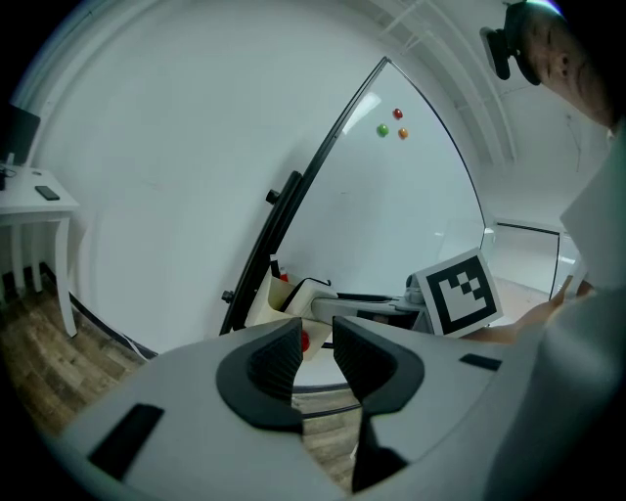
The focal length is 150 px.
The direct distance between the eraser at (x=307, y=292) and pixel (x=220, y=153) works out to 26 centimetres.
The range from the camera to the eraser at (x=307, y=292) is 18 centimetres.
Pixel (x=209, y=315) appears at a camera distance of 23 centimetres.
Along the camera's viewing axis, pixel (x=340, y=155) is 26 centimetres out.
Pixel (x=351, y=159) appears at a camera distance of 27 centimetres.
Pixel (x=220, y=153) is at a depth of 19 centimetres.
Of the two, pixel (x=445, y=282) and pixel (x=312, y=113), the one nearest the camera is pixel (x=445, y=282).
